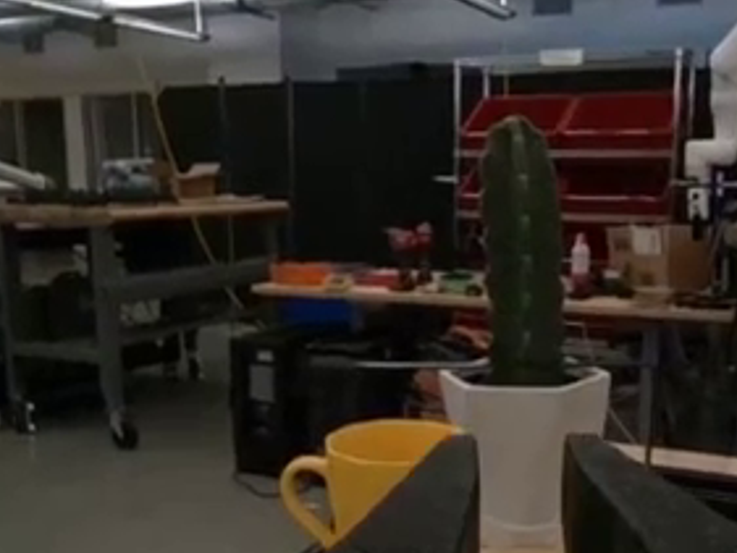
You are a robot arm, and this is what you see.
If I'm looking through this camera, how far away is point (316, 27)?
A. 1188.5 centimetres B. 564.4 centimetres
B.
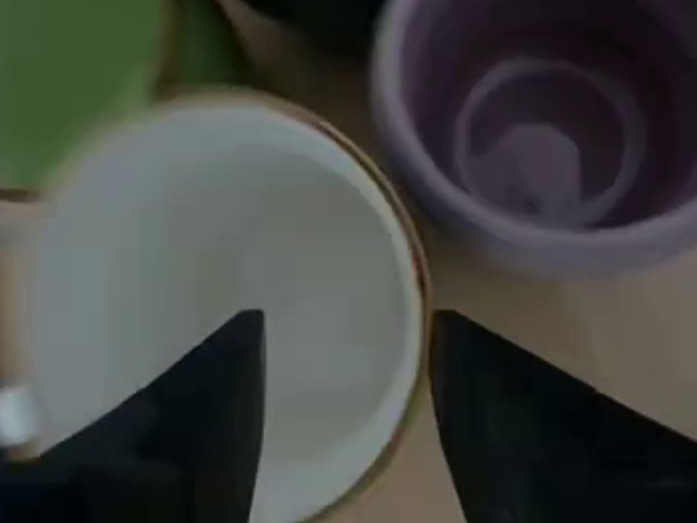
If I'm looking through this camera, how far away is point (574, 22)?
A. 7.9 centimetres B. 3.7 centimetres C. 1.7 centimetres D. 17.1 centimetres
D.
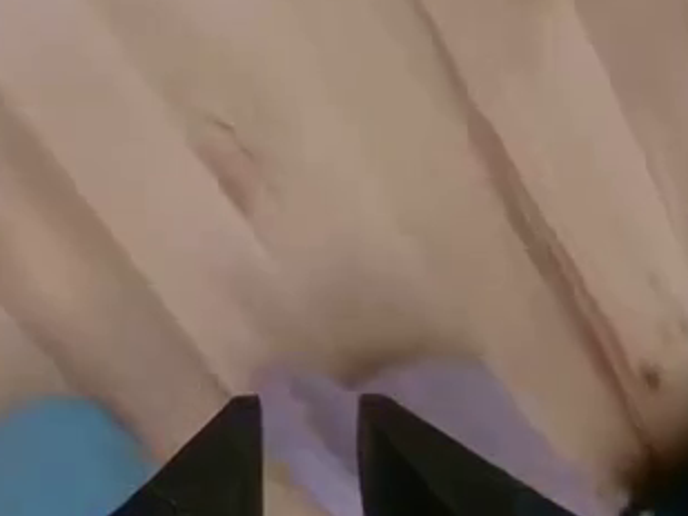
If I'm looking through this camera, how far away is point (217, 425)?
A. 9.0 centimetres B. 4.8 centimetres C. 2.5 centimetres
A.
